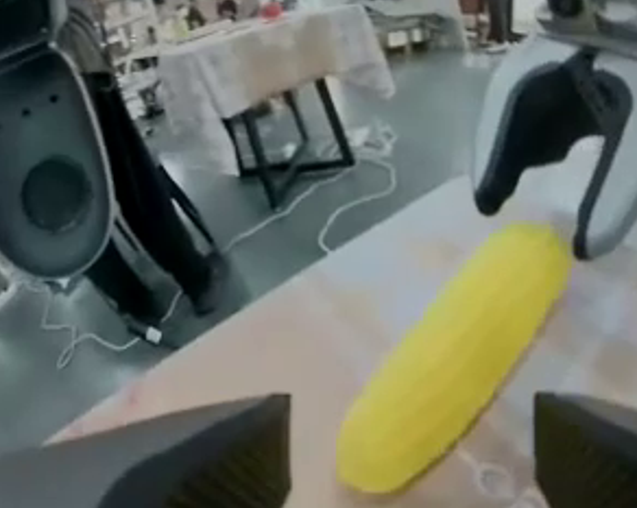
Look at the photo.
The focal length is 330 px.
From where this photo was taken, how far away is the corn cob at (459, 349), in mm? 127 mm.
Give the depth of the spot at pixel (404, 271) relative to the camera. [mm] 210 mm.
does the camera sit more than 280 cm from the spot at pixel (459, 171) Nope.
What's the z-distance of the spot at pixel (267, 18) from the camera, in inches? 45 in.
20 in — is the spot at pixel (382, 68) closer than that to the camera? Nope.
